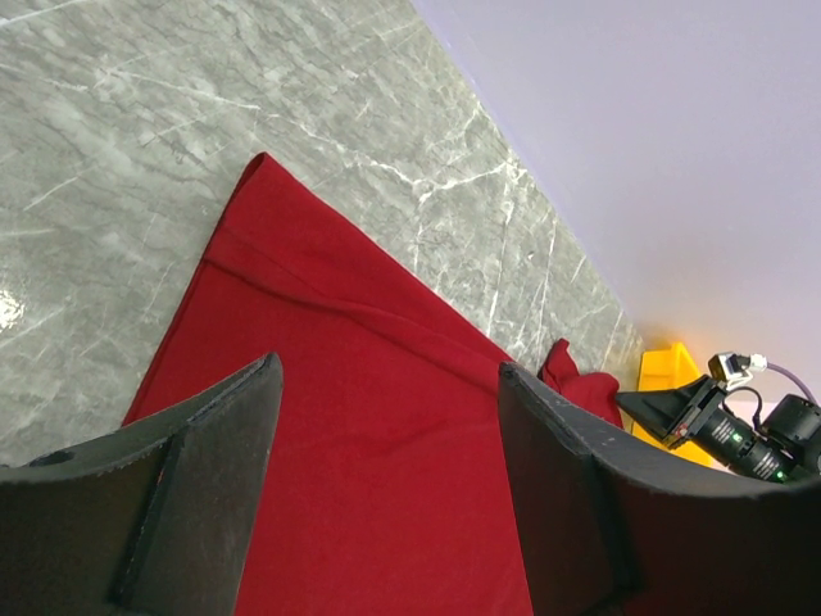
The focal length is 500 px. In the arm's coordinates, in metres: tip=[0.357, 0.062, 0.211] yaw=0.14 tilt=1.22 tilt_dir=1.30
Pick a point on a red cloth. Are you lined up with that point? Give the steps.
Red cloth: pixel (386, 516)
Going straight down, the gripper lands at: (147, 376)
Error right in the image ≈ 0.192 m
Error up in the image ≈ -0.107 m
Image right, in the arm's axes = (cos(yaw), sin(yaw)) = (cos(0.14), sin(0.14)) = (0.990, 0.140)
Image up, in the arm's axes = (-sin(yaw), cos(yaw)) = (-0.140, 0.990)
Move = error right · image right + error up · image up = 0.192 · (0.990, 0.140) + (-0.107) · (-0.140, 0.990) = (0.205, -0.079) m
New position = tip + move = (0.357, 0.062) + (0.205, -0.079) = (0.562, -0.017) m
Length of the move = √(0.205² + (-0.079)²) = 0.220 m
Lined up (within 0.02 m)? 0.220 ≥ 0.02, so no
